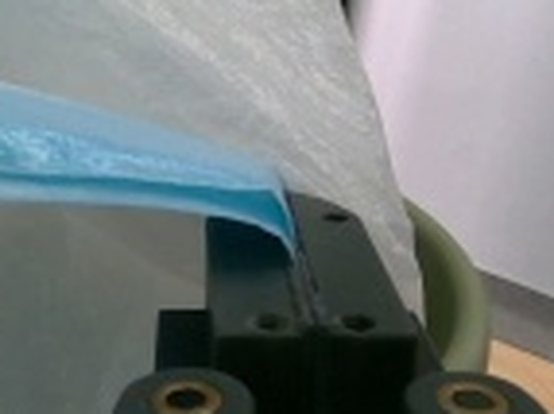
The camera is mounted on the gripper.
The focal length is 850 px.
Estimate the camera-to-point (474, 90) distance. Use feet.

6.2

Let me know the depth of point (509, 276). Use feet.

6.5

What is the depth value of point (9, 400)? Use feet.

0.4

